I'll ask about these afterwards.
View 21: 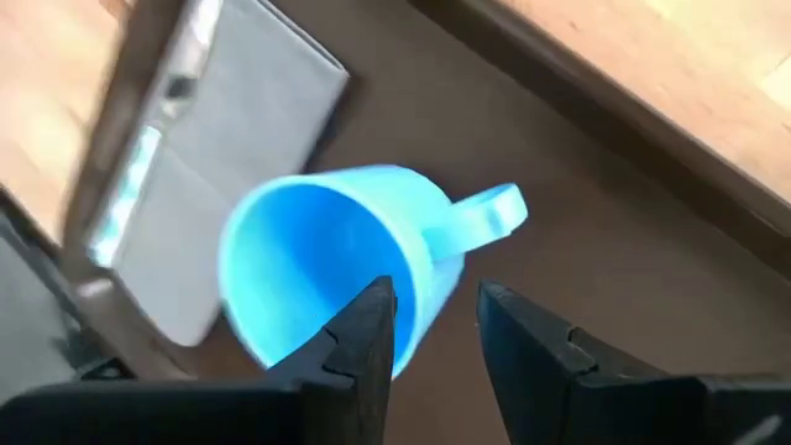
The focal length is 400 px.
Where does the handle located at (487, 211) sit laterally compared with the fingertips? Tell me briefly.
1.8 cm to the right, more or less.

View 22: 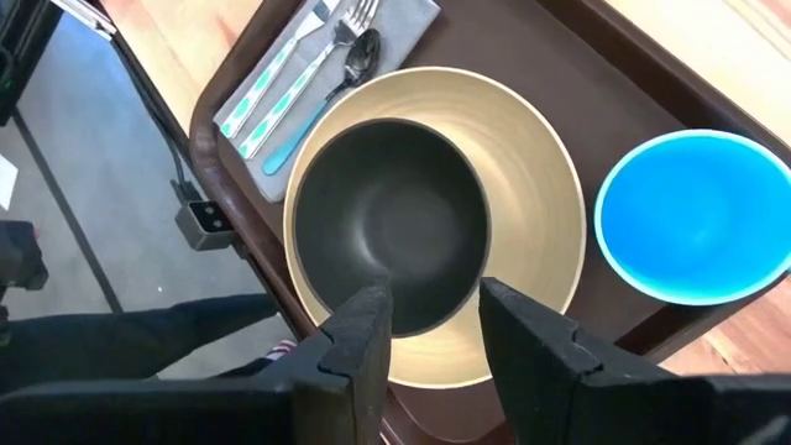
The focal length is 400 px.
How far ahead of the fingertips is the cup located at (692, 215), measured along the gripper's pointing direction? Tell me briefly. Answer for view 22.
15.2 cm along the approach axis.

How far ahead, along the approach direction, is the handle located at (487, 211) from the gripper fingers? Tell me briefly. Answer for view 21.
3.4 cm.

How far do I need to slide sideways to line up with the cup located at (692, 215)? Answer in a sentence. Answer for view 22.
My estimate is 18.1 cm to the right.

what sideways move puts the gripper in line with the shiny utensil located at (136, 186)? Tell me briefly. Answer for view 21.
20.4 cm to the left, roughly.

